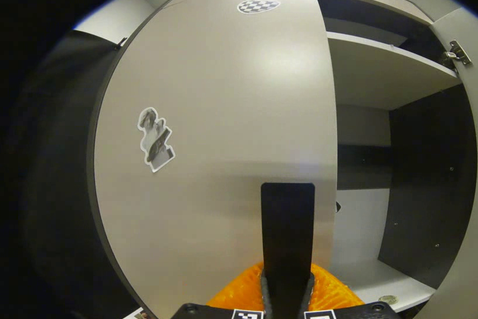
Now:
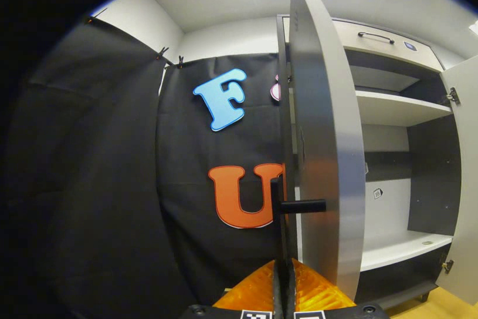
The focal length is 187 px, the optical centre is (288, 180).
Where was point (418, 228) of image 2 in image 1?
[391, 264]
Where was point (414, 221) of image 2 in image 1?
[386, 256]
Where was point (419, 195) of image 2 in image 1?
[398, 217]
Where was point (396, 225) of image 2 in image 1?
[360, 253]
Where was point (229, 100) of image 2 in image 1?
hidden
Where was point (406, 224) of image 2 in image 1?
[376, 256]
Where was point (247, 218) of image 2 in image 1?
hidden
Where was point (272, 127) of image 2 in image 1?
hidden
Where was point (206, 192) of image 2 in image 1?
hidden
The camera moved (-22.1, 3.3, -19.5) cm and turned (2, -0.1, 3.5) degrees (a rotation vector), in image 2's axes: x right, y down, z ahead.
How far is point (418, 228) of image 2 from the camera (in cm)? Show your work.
Match in image 1: (391, 264)
Lens distortion: too large to triangulate
Depth by eye ≈ 59.7 cm
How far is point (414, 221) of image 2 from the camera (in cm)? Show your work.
Match in image 1: (386, 256)
Lens distortion: too large to triangulate
Depth by eye ≈ 62.1 cm
